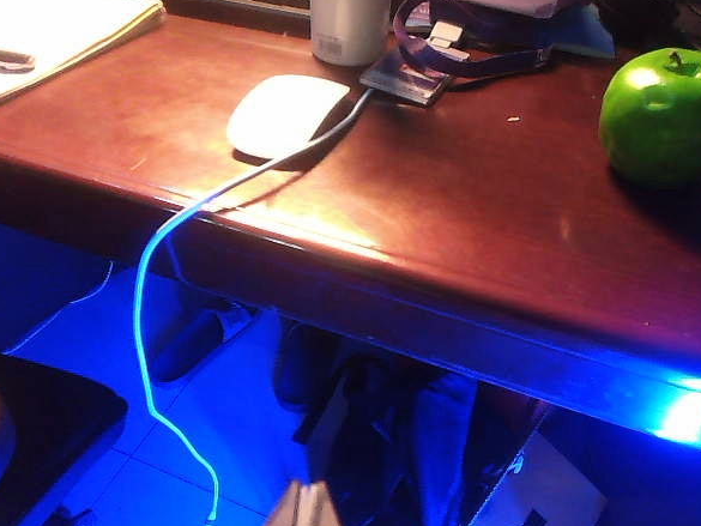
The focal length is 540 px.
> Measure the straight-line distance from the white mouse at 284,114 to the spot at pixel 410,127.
Straight line: 8.8 cm.
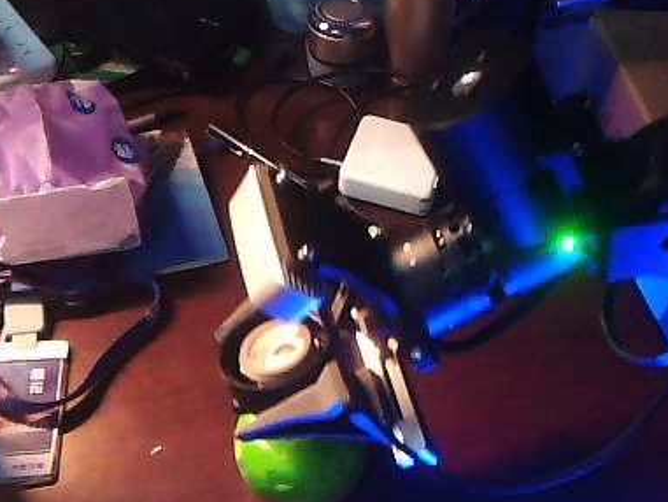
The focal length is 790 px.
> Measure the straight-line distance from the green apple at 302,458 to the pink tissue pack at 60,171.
Straight line: 26.6 cm.
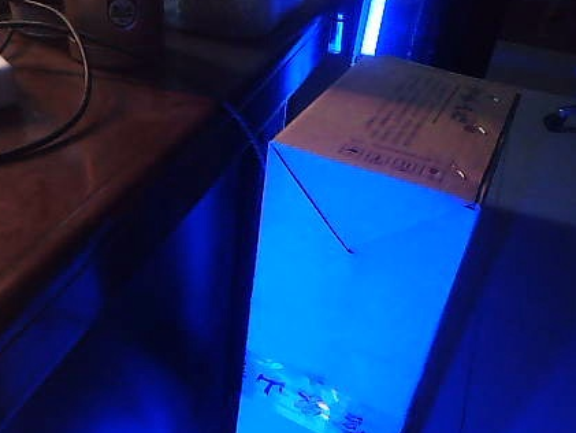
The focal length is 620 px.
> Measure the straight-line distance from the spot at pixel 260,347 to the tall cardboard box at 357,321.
Straight line: 8.0 cm.
